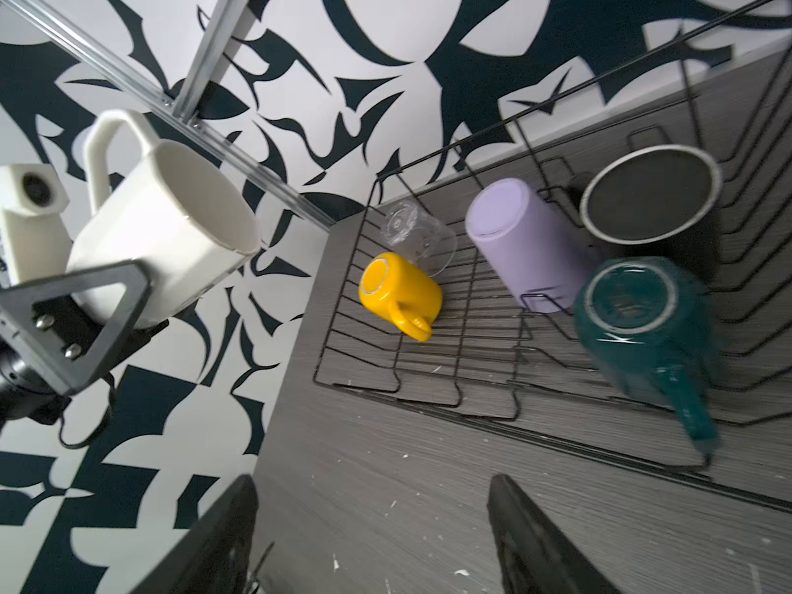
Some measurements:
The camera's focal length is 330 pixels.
### In image coordinates where x increases rightward, what sign, positive or negative, does the horizontal displacement from the yellow mug at (400, 293) to the white mug at (175, 221) have?
negative

### Would a sideways shift to the camera's left take the gripper toward or away from the white mug at (175, 221)?
toward

### If you widened the canvas to add room next to the dark-green mug at (644, 304) on the side away from the yellow mug at (400, 293), which edge would you extend, left or right?
right

### If the two objects were actually the same size, which would look bigger in the image, the yellow mug at (400, 293) or the dark-green mug at (644, 304)?
the dark-green mug

